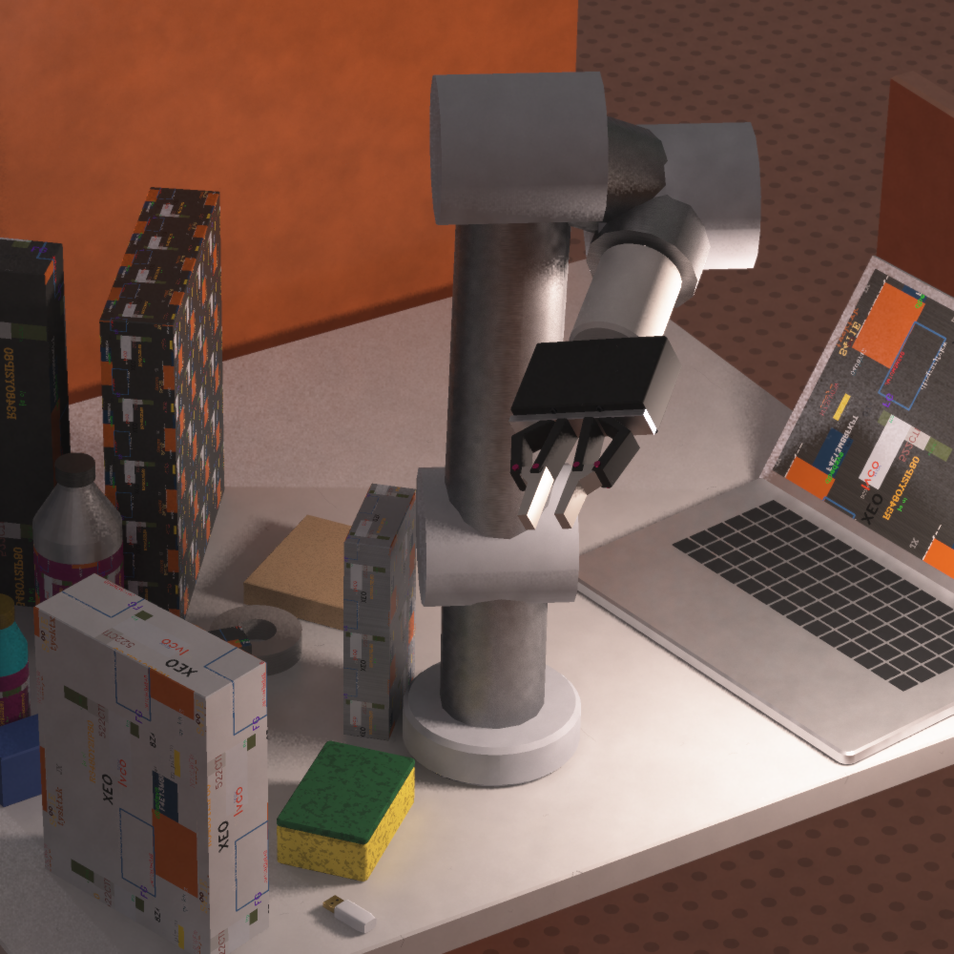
Depth reading at the plug at [350, 914], in cm?
282 centimeters
The plug at [350, 914] and the sponge at [345, 811]: distance, in cm?
9 centimeters
Which is nearer to us in this shot, pixel [96, 388] or the box at [379, 611]?
the box at [379, 611]
Which object, pixel [929, 393] or pixel [243, 806], has more distance to the camera?
pixel [929, 393]
please estimate depth for the sponge at [345, 811]
Report lengths in cm.
288 centimeters
